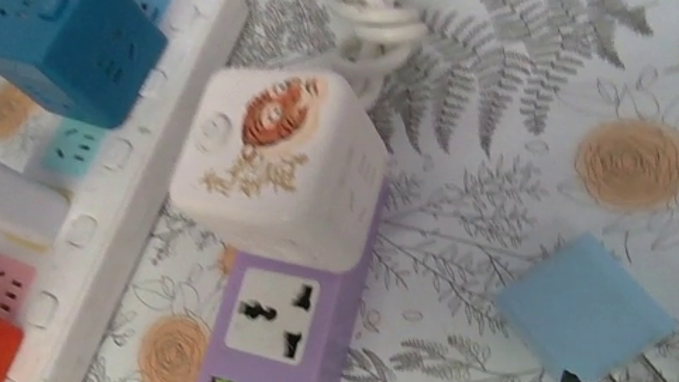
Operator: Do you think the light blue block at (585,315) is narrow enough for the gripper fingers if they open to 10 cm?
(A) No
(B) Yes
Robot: (B) Yes
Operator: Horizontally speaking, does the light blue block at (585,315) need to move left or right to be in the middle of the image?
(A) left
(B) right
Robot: (A) left
